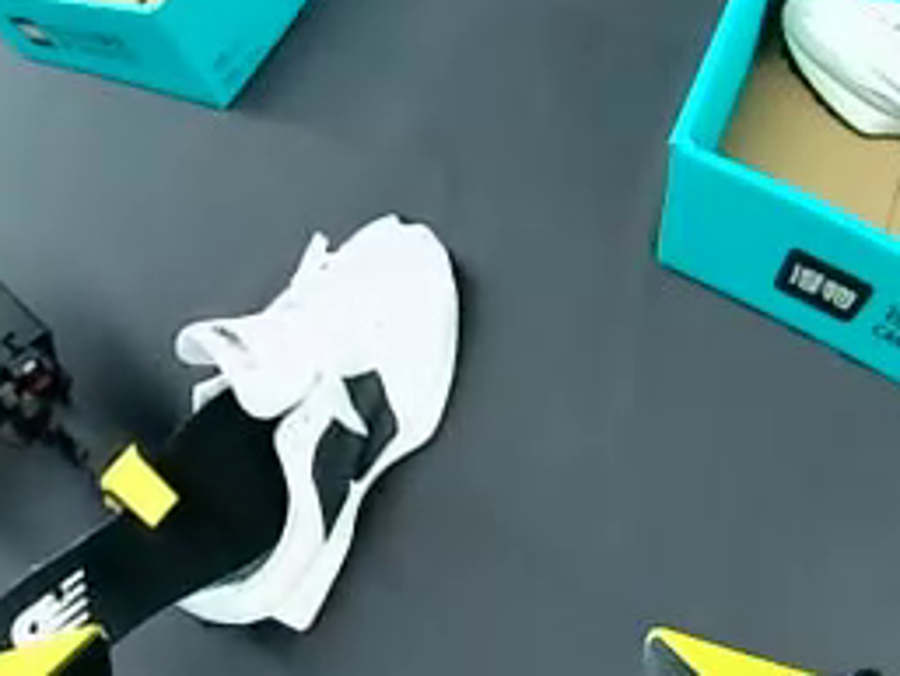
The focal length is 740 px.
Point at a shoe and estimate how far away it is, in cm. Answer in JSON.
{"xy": [351, 355], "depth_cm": 43.7}
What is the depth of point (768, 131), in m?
0.477
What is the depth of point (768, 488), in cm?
41.6
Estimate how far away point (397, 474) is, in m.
0.489
